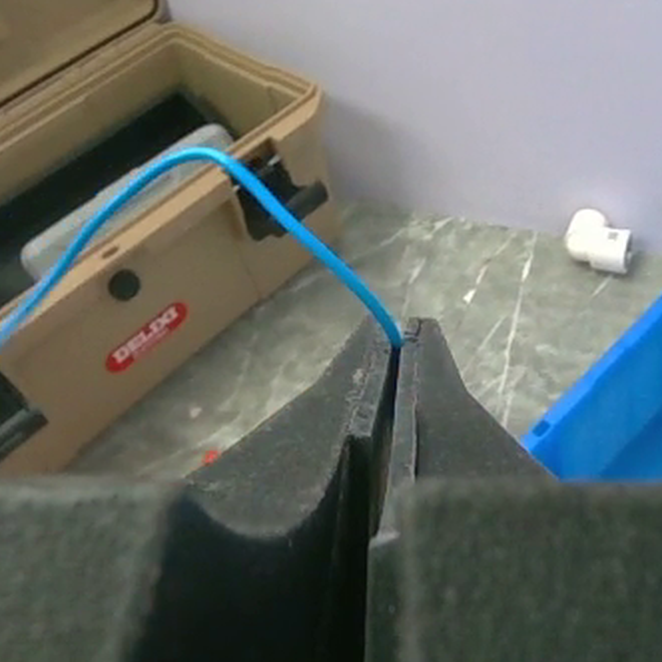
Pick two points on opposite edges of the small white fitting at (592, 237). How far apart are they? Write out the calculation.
Real size ≈ 6.3 cm
Opposite edges: (568, 225), (630, 257)
Size in pixels = sqrt((630 - 568)^2 + (257 - 225)^2) = 70 px
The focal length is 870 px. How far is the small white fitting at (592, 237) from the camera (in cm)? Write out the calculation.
Depth = focal length * real size / size in pixels = 870 * 6.3 / 70 = 78.3 cm
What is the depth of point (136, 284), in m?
0.651
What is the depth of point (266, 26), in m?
0.800
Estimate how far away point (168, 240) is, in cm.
64.3
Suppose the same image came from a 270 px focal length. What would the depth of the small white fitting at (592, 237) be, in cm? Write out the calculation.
Depth = focal length * real size / size in pixels = 270 * 6.3 / 70 = 24.3 cm
